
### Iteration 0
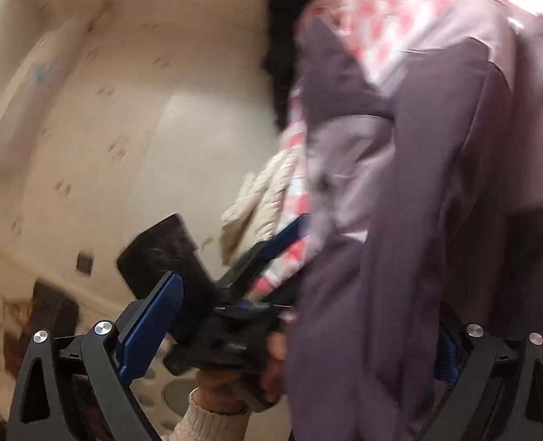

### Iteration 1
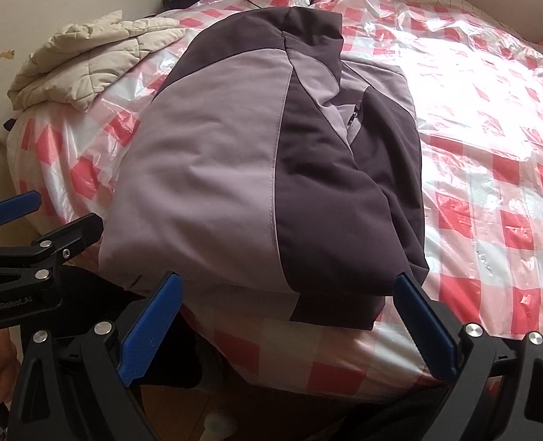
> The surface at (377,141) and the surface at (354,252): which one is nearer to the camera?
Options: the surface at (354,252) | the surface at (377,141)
the surface at (354,252)
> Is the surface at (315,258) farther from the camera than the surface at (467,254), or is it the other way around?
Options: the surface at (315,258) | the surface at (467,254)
the surface at (467,254)
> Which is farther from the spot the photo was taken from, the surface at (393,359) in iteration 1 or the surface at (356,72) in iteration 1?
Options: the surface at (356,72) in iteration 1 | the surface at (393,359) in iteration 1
the surface at (356,72) in iteration 1
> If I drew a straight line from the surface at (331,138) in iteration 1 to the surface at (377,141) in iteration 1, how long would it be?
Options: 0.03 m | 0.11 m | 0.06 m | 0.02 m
0.06 m
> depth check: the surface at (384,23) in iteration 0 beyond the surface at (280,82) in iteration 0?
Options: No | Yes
No
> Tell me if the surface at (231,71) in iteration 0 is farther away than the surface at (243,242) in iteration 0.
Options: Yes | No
Yes
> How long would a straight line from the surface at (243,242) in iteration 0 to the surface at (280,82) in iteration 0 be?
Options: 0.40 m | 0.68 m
0.68 m
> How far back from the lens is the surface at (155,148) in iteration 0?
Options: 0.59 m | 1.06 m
1.06 m
